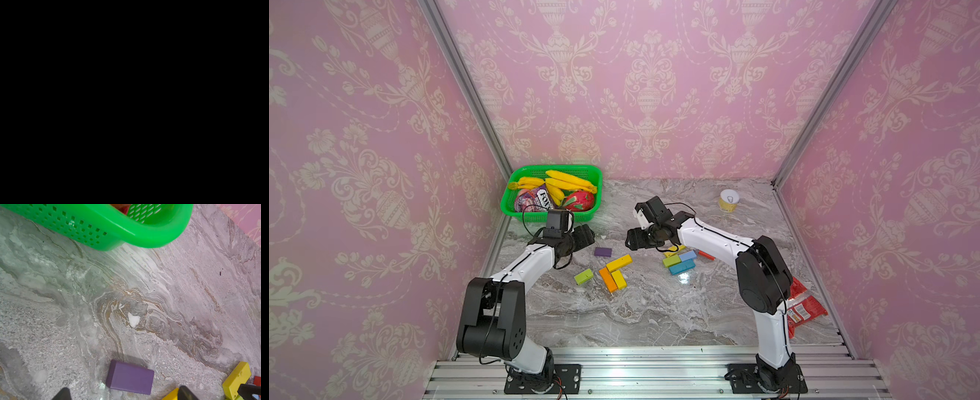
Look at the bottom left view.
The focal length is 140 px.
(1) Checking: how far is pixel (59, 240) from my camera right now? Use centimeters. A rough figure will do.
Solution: approx. 17cm
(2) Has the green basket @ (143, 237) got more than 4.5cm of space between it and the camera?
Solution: yep
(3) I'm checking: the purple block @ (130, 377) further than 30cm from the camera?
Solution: nope
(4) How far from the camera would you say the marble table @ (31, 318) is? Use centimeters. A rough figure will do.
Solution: approx. 14cm
